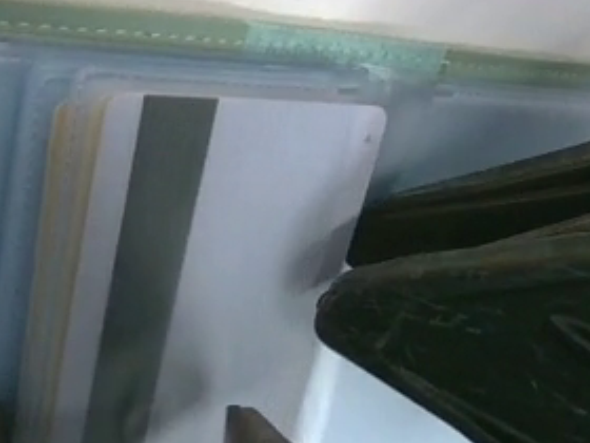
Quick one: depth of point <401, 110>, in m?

0.176

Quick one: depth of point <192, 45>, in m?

0.147

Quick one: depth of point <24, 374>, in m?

0.148

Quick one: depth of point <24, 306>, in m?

0.145

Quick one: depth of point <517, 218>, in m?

0.167

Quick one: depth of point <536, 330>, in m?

0.141

